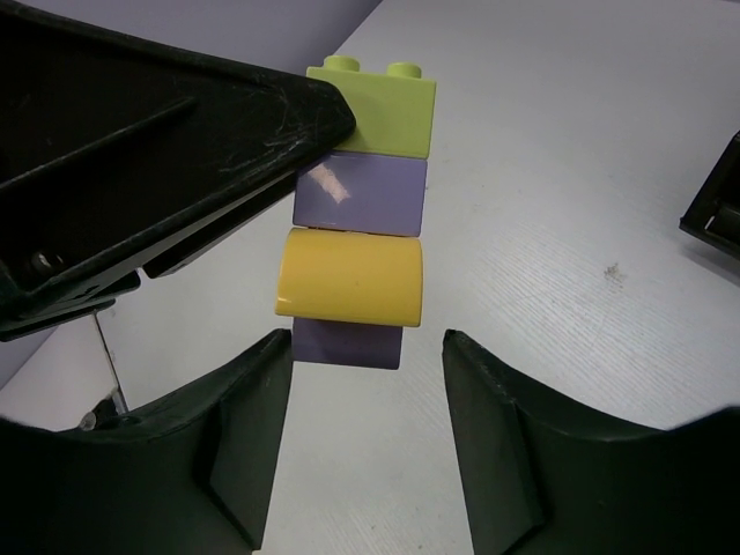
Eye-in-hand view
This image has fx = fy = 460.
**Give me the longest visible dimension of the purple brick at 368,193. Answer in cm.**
around 3.2cm

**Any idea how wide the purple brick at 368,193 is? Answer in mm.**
around 19mm

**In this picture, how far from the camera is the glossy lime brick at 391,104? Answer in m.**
around 0.112m

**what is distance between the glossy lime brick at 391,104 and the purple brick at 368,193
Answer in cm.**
around 2.3cm

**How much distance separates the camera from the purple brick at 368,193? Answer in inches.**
around 4.4in

